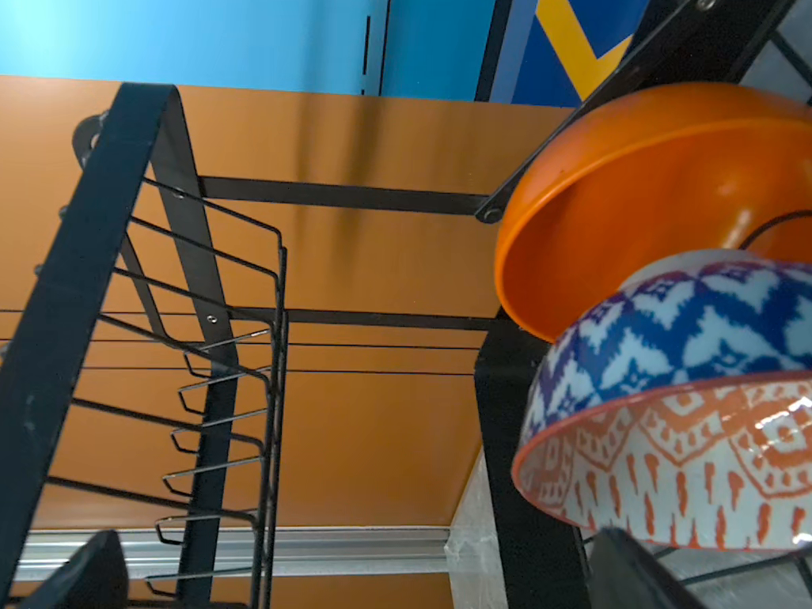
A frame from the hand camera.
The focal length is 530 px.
If the orange-white patterned bowl at 710,456 slid sideways at a constant speed, which way, right or left, would get it out of the photo later? -> Left
Sharing only one half of the picture, right or left, which half would mostly leave out the plain glossy orange round bowl at 673,170? -> Left
Which border of the frame, left or right, lies furthest from the plain glossy orange round bowl at 673,170? -> Left
